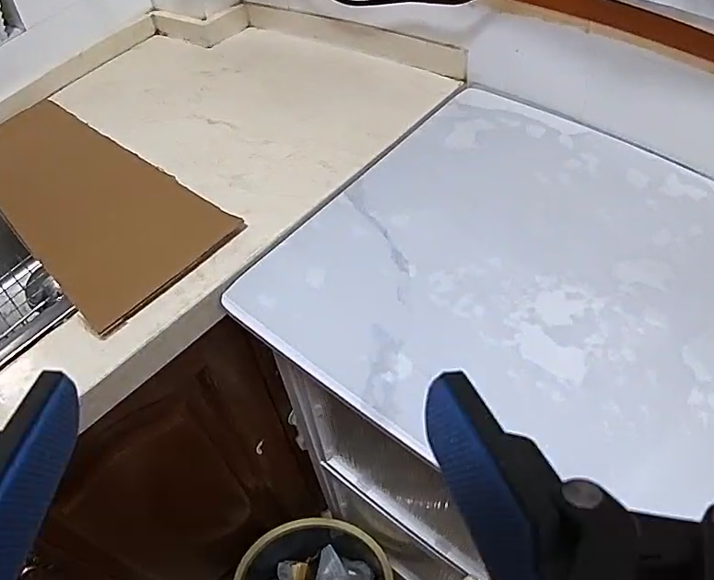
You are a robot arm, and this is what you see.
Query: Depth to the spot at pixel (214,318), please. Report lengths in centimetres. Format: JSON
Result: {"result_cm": 47.1}
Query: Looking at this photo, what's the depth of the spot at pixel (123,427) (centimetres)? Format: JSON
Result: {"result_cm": 47.8}
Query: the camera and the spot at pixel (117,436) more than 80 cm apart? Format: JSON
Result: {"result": false}
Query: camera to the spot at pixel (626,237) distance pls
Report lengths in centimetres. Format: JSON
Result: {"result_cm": 45.0}
